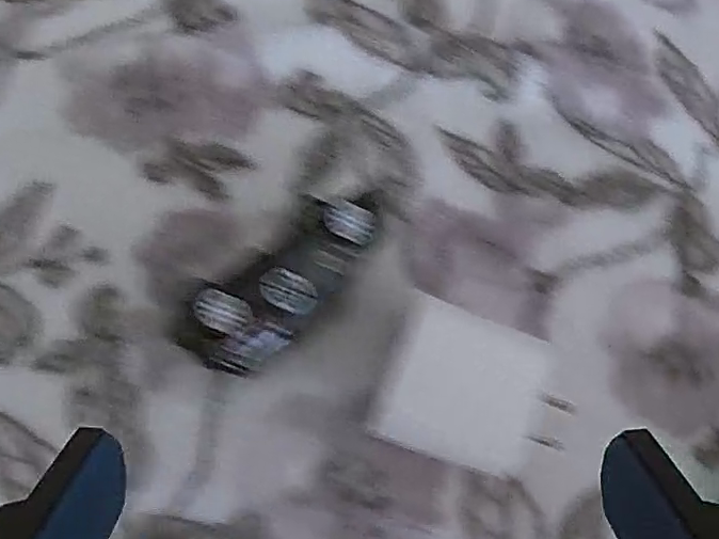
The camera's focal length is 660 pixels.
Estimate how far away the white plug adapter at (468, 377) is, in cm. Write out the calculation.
Physical size ≈ 4.0 cm
Opposite edges: (439, 459), (490, 320)
Size in pixels = √((490 − 439)² + (459 − 320)²) = 148 px
Depth = focal length × physical size ÷ size in pixels = 660 × 4.0 ÷ 148 = 17.8 cm
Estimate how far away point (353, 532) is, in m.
0.179
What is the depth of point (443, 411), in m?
0.168
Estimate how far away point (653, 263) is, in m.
0.215
